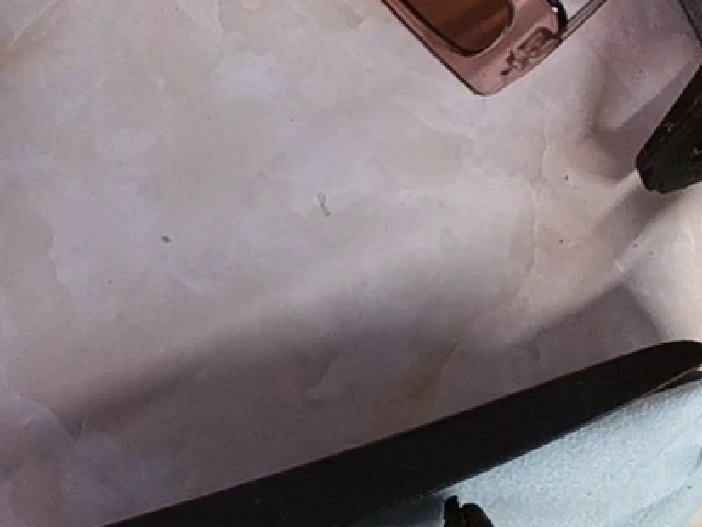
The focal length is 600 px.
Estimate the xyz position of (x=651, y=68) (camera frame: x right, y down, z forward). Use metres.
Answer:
(0.103, -0.066, 0.181)

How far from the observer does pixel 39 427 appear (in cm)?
11.4

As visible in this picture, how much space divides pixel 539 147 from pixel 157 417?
0.121 m

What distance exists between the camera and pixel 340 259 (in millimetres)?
139

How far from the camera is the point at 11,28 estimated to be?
0.127m

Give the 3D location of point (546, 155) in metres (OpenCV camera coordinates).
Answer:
(0.055, -0.030, 0.160)

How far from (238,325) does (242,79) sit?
60 millimetres

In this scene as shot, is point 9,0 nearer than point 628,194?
Yes

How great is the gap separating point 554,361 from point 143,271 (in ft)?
0.340

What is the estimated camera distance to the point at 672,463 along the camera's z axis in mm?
114

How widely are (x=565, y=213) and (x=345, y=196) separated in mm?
62

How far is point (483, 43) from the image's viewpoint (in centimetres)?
13.9

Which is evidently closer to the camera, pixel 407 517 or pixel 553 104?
pixel 407 517

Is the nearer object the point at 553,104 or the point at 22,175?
the point at 22,175

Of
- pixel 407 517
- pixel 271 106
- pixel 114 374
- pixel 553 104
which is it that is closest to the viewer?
pixel 407 517

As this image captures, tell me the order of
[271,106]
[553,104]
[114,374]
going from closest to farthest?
1. [114,374]
2. [271,106]
3. [553,104]

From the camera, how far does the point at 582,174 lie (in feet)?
0.533

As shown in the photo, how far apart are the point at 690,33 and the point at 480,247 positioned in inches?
5.31

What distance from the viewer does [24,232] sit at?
12.1 centimetres

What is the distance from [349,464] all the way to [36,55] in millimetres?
119

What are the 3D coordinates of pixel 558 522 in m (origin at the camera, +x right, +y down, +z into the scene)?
(0.041, 0.052, 0.107)

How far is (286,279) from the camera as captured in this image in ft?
0.442

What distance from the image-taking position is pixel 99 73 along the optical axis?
0.131 meters
